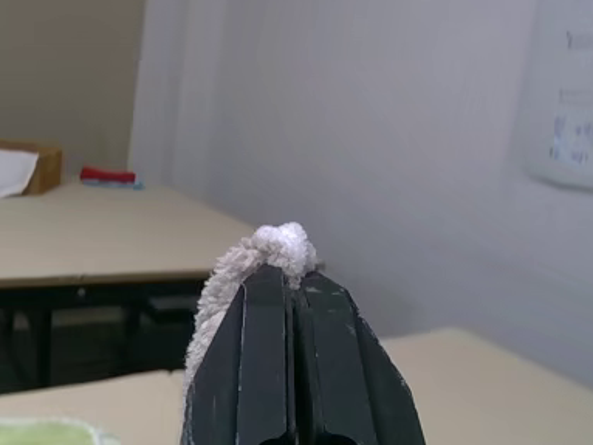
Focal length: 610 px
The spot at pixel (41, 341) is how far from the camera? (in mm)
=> About 1265 mm
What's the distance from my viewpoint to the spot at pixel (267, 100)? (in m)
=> About 2.29 m
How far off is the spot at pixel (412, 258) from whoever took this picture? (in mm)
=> About 1771 mm
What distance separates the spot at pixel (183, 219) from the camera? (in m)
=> About 1.78 m
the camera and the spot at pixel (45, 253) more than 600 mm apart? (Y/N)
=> Y
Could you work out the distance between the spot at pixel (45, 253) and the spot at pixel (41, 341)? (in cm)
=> About 20 cm
